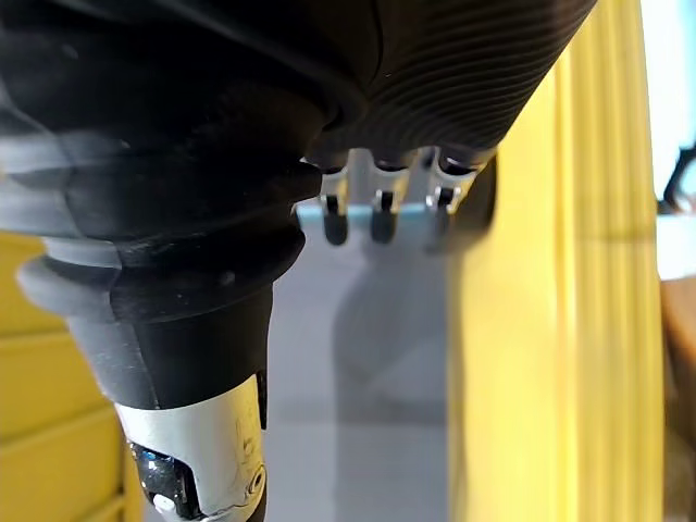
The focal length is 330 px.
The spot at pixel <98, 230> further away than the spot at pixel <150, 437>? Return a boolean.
False
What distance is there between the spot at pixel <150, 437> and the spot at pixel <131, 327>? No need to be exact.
1 inch
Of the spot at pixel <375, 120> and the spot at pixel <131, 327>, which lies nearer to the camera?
The spot at pixel <131, 327>
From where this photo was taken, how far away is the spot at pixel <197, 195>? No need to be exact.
2 inches
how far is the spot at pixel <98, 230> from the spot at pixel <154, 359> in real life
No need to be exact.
1 inch
